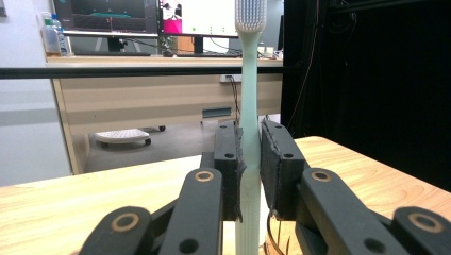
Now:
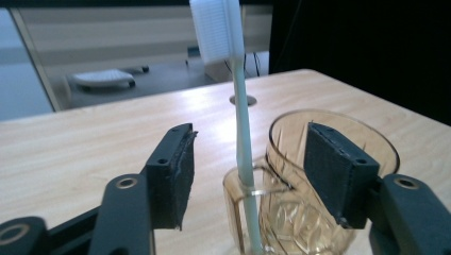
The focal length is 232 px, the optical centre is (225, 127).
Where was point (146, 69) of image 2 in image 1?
[162, 128]
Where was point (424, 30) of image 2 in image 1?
[432, 97]
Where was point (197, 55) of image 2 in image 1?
[210, 116]
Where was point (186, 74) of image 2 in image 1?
[200, 133]
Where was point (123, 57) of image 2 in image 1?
[142, 118]
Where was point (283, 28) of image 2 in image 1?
[293, 93]
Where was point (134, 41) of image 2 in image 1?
[154, 104]
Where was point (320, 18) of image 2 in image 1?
[328, 84]
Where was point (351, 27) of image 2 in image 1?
[359, 92]
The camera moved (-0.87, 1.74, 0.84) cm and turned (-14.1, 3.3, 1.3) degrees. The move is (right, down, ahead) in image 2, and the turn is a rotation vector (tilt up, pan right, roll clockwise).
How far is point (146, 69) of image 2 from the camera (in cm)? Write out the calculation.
In image 1: (162, 128)
Lens distortion: small
Corrected for the turn = (162, 128) rotated by (14.1, -3.3, -1.3) degrees = (145, 71)
Parallax in y = 71 - 69 = 2 px, too small to triangulate
Depth ≈ 227.2 cm
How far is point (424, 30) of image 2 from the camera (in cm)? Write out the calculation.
In image 1: (432, 97)
Lens distortion: small
Corrected for the turn = (432, 97) rotated by (14.1, -3.3, -1.3) degrees = (420, 34)
Parallax in x = 420 - 424 = -4 px, too small to triangulate
Depth ≈ 94.7 cm
